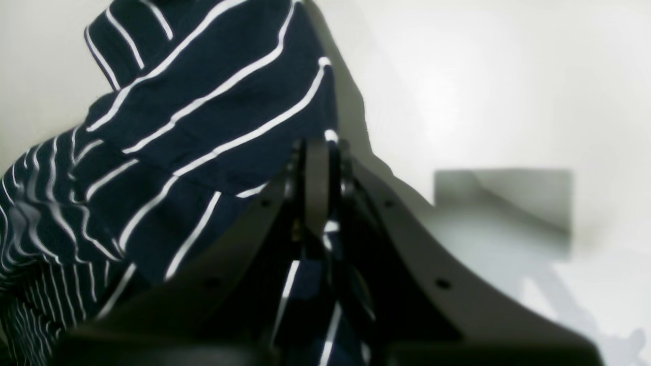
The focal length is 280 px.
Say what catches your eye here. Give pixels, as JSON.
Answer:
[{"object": "t-shirt", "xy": [204, 126]}]

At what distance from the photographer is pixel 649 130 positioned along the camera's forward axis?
10.2 cm
